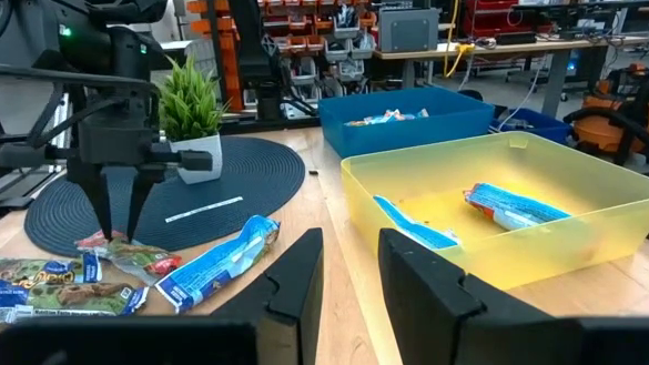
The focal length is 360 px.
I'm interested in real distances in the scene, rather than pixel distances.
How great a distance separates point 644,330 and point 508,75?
5.136 m

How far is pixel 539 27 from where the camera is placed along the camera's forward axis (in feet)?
11.693

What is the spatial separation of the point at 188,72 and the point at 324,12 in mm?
1952

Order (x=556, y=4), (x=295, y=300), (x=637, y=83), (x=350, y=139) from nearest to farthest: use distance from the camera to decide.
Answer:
(x=295, y=300) < (x=350, y=139) < (x=637, y=83) < (x=556, y=4)

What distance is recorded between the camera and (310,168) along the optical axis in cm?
54.3

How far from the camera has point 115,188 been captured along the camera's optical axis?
0.502 metres

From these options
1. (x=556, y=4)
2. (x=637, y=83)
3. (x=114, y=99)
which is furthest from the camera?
(x=556, y=4)

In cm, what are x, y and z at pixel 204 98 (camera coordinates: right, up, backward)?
(-15.6, 11.0, -46.2)

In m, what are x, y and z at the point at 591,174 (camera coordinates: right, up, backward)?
(0.288, 0.008, -0.389)

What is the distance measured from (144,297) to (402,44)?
2254 mm

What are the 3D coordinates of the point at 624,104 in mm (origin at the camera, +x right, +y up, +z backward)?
(1880, 488, -2265)

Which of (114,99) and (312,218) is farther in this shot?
(312,218)

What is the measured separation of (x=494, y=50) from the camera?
2.310 m

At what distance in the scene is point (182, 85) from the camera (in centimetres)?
45.7

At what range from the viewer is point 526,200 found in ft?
1.221

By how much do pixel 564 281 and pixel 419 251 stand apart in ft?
0.968

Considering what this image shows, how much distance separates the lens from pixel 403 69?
257.8cm

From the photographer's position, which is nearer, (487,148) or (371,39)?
(487,148)

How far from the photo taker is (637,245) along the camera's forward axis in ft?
1.081

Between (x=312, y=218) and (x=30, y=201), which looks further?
(x=30, y=201)

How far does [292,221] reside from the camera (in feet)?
1.357

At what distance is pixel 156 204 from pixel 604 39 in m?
3.176

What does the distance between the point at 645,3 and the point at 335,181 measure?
511.1cm
